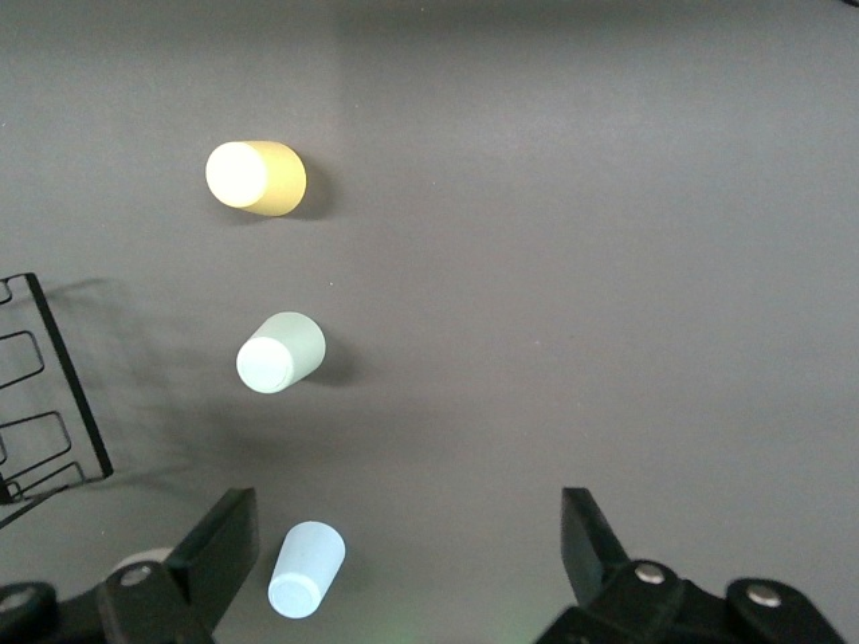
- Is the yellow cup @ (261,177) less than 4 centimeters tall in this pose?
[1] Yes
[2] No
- 2
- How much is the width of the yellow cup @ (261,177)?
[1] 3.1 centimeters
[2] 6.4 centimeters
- 2
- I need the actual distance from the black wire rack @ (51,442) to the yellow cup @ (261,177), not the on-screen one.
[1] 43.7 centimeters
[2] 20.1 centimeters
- 1
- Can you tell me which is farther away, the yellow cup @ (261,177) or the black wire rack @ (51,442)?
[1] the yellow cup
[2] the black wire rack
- 2
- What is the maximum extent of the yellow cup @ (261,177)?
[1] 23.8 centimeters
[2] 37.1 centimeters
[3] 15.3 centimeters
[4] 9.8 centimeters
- 4
